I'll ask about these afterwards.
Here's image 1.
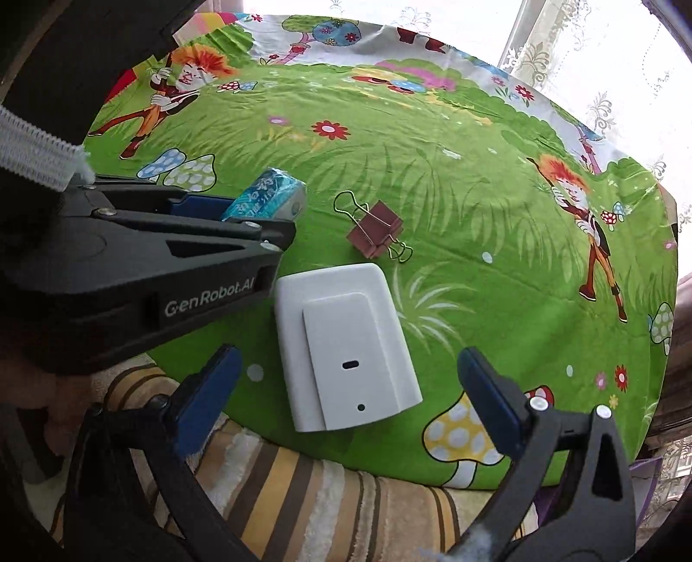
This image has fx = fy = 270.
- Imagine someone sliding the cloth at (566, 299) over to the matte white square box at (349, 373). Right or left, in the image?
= left
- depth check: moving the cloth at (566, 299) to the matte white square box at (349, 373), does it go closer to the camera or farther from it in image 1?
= closer
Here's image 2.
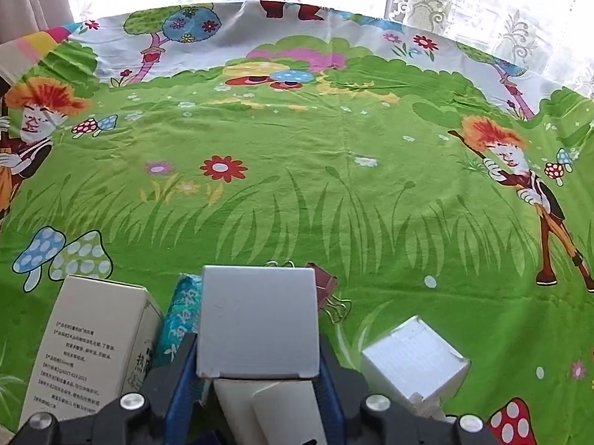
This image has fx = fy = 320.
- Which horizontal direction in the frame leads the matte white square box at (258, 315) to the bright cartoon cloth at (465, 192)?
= right
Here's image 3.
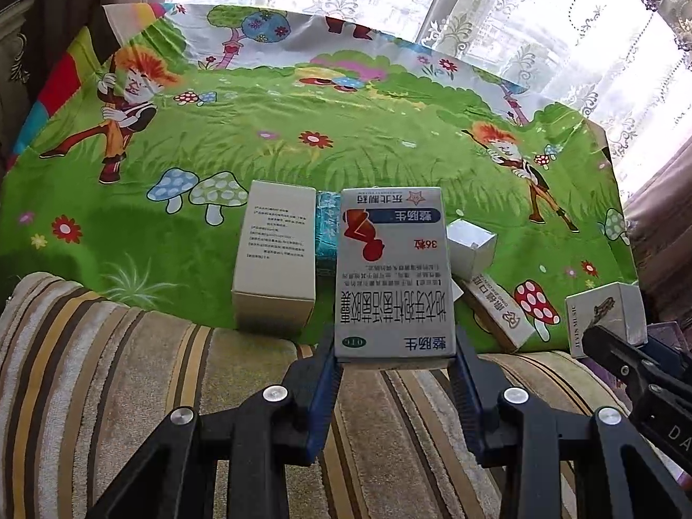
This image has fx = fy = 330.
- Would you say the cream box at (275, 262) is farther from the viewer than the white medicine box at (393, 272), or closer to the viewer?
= farther
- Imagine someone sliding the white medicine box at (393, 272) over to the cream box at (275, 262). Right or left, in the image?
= left
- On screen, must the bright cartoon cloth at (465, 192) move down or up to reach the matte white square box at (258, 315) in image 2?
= down
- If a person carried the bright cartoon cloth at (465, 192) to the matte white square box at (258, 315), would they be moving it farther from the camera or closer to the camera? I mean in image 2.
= closer
